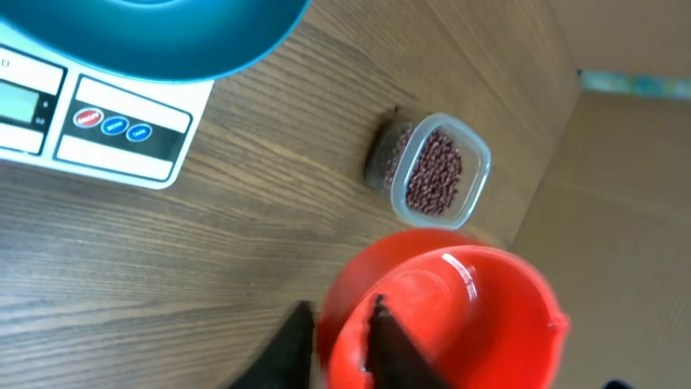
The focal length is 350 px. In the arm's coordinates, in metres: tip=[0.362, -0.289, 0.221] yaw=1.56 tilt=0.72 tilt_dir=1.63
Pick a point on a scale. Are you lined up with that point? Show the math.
Scale: pixel (99, 124)
Spot straight below the gripper: (336, 313)
Gap right in the picture ≈ -0.023 m
Gap up in the picture ≈ 0.021 m
Picture right, in the arm's axes = (cos(yaw), sin(yaw)) = (cos(1.56), sin(1.56)) = (0.011, 1.000)
Picture up, in the arm's axes = (-sin(yaw), cos(yaw)) = (-1.000, 0.011)
Move = gap right * picture right + gap up * picture up = -0.023 * (0.011, 1.000) + 0.021 * (-1.000, 0.011) = (-0.021, -0.023) m
New position = tip + move = (0.362, -0.289) + (-0.021, -0.023) = (0.341, -0.312) m
Distance to move = sqrt((-0.021)^2 + (-0.023)^2) = 0.031 m
Lined up (within 0.02 m)? 0.031 >= 0.02, so no
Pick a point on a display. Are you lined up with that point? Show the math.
Display: pixel (17, 98)
Spot straight below the gripper: (336, 313)
Gap right in the picture ≈ -0.056 m
Gap up in the picture ≈ 0.039 m
Picture right, in the arm's axes = (cos(yaw), sin(yaw)) = (cos(1.56), sin(1.56)) = (0.011, 1.000)
Picture up, in the arm's axes = (-sin(yaw), cos(yaw)) = (-1.000, 0.011)
Move = gap right * picture right + gap up * picture up = -0.056 * (0.011, 1.000) + 0.039 * (-1.000, 0.011) = (-0.040, -0.056) m
New position = tip + move = (0.362, -0.289) + (-0.040, -0.056) = (0.322, -0.345) m
Distance to move = sqrt((-0.040)^2 + (-0.056)^2) = 0.069 m
Lined up (within 0.02 m)? 0.069 >= 0.02, so no
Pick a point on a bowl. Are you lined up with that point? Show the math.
Bowl: pixel (178, 41)
Spot straight below the gripper: (336, 313)
Gap right in the picture ≈ 0.019 m (as if seen from straight overhead; perspective puts the point's pixel left of the landing spot)
Gap up in the picture ≈ 0.069 m
Picture right, in the arm's axes = (cos(yaw), sin(yaw)) = (cos(1.56), sin(1.56)) = (0.011, 1.000)
Picture up, in the arm's axes = (-sin(yaw), cos(yaw)) = (-1.000, 0.011)
Move = gap right * picture right + gap up * picture up = 0.019 * (0.011, 1.000) + 0.069 * (-1.000, 0.011) = (-0.069, 0.020) m
New position = tip + move = (0.362, -0.289) + (-0.069, 0.020) = (0.293, -0.269) m
Distance to move = sqrt((-0.069)^2 + 0.020^2) = 0.072 m
Lined up (within 0.02 m)? 0.072 >= 0.02, so no
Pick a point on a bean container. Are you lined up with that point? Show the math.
Bean container: pixel (400, 151)
Spot straight below the gripper: (336, 313)
Gap right in the picture ≈ 0.222 m
Gap up in the picture ≈ -0.034 m (as if seen from straight overhead; perspective puts the point's pixel above the landing spot)
Picture right, in the arm's axes = (cos(yaw), sin(yaw)) = (cos(1.56), sin(1.56)) = (0.011, 1.000)
Picture up, in the arm's axes = (-sin(yaw), cos(yaw)) = (-1.000, 0.011)
Move = gap right * picture right + gap up * picture up = 0.222 * (0.011, 1.000) + (-0.034) * (-1.000, 0.011) = (0.036, 0.222) m
New position = tip + move = (0.362, -0.289) + (0.036, 0.222) = (0.398, -0.067) m
Distance to move = sqrt(0.036^2 + 0.222^2) = 0.225 m
Lined up (within 0.02 m)? 0.225 >= 0.02, so no
